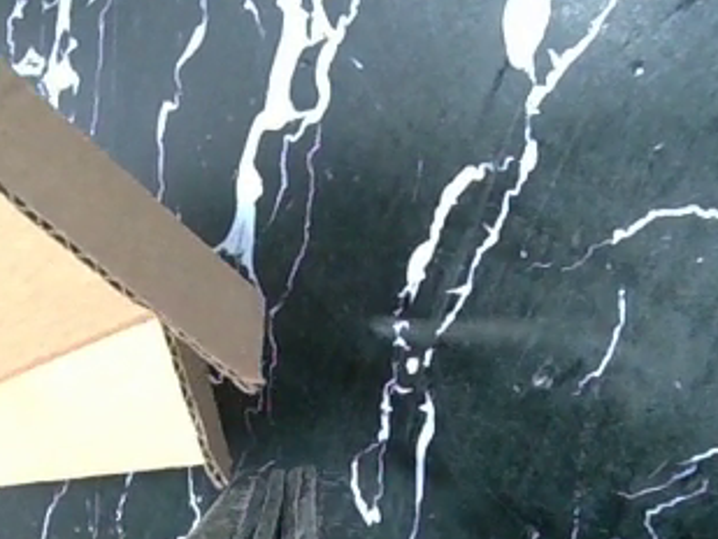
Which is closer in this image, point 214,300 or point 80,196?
point 80,196

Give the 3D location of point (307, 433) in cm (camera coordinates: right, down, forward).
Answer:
(-1.0, 3.3, 18.2)

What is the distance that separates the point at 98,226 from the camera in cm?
14.2

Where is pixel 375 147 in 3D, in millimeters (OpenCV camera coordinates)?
(3, -22, 172)

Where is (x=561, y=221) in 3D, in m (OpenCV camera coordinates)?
(0.031, -0.007, 0.143)

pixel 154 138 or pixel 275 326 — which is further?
pixel 154 138

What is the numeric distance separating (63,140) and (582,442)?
9.1cm

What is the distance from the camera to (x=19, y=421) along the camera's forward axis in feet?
0.79

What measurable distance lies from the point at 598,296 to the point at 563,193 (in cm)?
1.7

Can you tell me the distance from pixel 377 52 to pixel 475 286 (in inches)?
1.93

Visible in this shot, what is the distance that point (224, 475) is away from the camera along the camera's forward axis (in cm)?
19.6

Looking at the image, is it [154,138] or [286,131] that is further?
[154,138]

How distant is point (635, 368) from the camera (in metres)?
0.13

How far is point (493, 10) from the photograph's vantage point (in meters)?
0.15

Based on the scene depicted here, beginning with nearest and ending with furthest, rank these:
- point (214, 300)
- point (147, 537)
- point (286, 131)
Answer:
point (214, 300) → point (286, 131) → point (147, 537)

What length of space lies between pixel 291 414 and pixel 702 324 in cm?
8.8

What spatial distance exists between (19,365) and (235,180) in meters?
0.08

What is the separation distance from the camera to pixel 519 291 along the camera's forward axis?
148 mm

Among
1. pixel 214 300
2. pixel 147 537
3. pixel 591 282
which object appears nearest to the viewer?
pixel 591 282

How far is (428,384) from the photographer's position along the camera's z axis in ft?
0.53

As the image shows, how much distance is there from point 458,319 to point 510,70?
0.04m

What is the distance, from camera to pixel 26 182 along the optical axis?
132mm

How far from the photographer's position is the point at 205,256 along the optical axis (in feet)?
0.54
